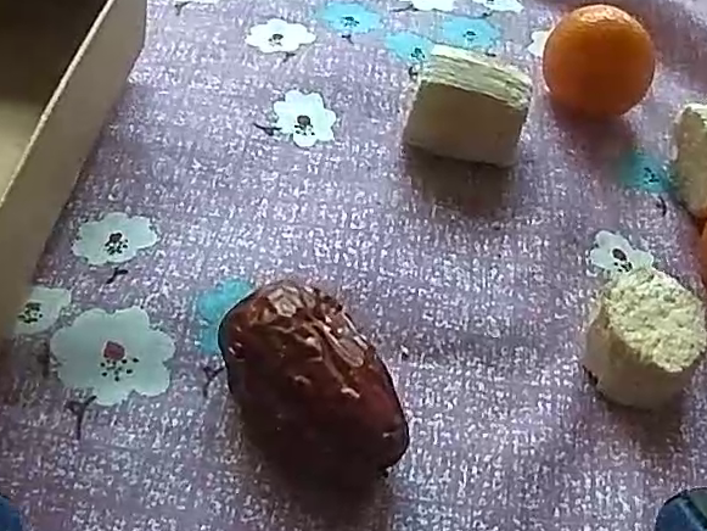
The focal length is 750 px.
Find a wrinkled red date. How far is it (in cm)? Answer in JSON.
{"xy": [312, 385], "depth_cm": 13.8}
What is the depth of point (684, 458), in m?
0.159
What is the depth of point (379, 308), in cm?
17.4
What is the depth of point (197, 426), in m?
0.153
